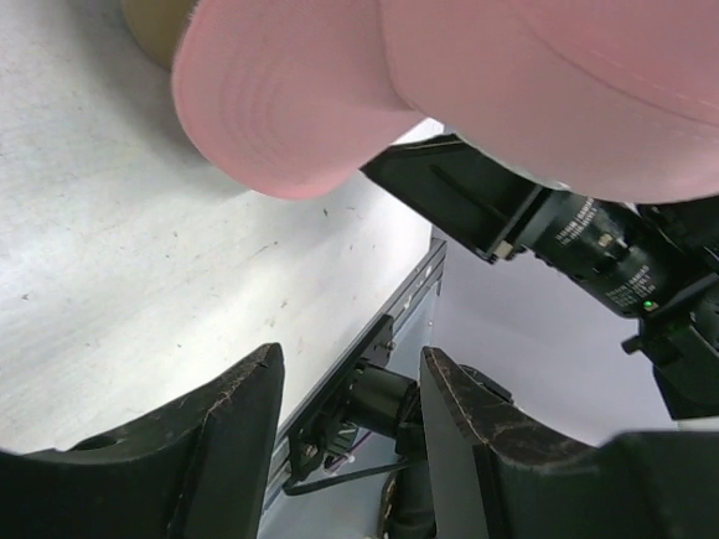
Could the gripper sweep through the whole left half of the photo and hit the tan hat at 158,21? Yes.
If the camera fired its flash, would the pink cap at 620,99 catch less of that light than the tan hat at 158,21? No.
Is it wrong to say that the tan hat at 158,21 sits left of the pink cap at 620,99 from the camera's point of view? No.
